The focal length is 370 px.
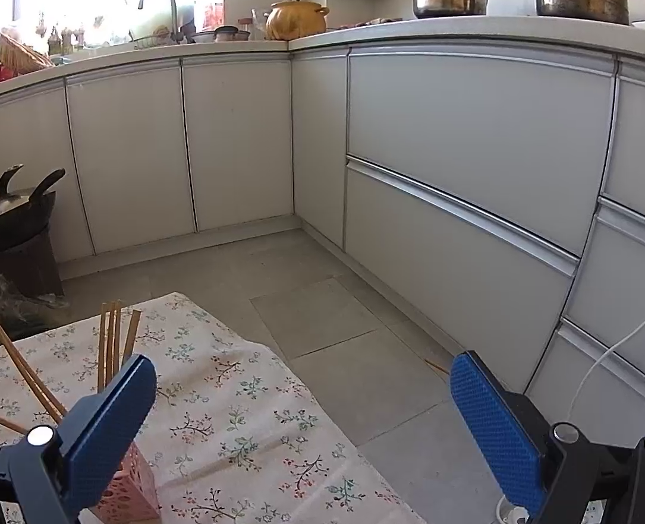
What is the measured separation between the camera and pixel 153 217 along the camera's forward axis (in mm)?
1211

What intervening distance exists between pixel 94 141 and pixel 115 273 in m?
0.492

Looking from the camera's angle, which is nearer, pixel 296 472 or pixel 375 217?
pixel 296 472

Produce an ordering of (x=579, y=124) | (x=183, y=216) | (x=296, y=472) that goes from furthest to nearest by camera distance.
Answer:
(x=183, y=216) → (x=579, y=124) → (x=296, y=472)

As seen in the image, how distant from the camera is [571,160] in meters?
0.457

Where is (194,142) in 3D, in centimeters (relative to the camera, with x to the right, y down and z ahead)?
(-43.9, -41.4, 116.6)

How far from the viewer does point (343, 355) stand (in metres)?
0.895

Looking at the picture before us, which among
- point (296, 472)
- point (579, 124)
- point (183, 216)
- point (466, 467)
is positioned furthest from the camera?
point (183, 216)

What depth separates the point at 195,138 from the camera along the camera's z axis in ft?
3.806

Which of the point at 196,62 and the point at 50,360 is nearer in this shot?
the point at 50,360

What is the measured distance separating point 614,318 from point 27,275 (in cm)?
138.3

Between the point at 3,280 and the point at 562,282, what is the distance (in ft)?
4.414

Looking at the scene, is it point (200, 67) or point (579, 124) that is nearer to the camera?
point (579, 124)

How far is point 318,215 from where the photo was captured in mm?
1297

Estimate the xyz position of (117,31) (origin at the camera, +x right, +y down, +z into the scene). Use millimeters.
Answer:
(-941, -1075, 1257)

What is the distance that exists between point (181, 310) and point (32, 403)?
0.310 meters

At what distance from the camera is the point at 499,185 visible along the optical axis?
0.603 meters

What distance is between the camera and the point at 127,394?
0.087 meters

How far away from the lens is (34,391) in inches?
9.79

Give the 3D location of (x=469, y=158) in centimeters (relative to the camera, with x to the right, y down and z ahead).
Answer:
(28.7, -19.9, 65.3)

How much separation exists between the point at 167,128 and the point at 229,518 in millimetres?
1152

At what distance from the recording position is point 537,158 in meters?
0.515

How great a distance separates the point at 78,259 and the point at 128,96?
0.613 metres
